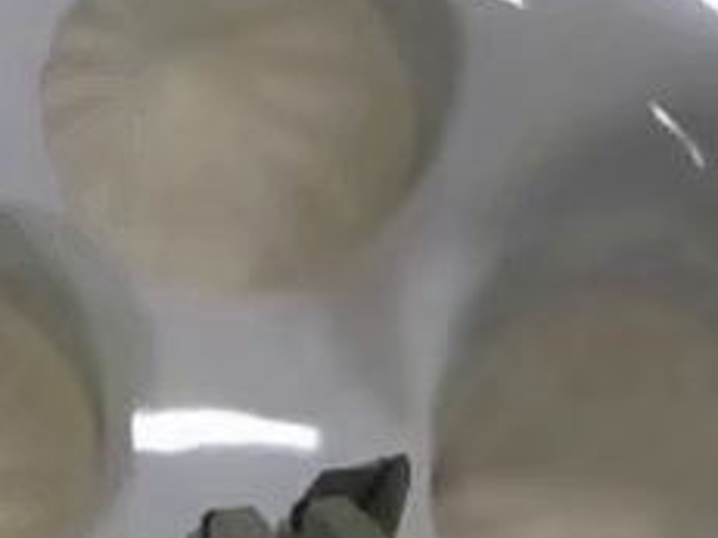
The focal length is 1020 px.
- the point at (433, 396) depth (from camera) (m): 0.248
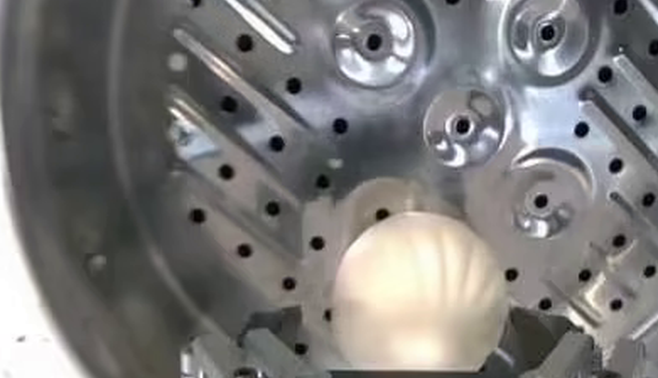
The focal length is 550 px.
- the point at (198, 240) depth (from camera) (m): 0.245
